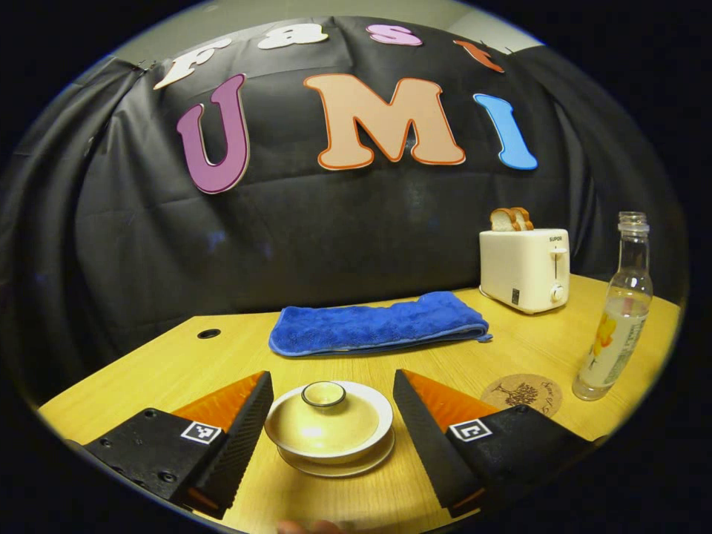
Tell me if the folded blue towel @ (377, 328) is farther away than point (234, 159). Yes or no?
No.
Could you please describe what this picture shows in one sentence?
A gripper with two orange and black fingers reaches over a wooden table holding a lidded cup on a saucer, a folded blue towel, a white toaster with bread, a round coaster and a glass bottle, with colourful letters on a black curtain behind.
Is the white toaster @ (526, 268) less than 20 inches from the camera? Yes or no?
Yes.
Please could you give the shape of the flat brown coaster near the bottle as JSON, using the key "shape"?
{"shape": "round"}
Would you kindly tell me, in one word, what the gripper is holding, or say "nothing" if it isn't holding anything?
Nothing
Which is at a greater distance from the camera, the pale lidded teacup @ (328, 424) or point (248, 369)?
Point (248, 369).
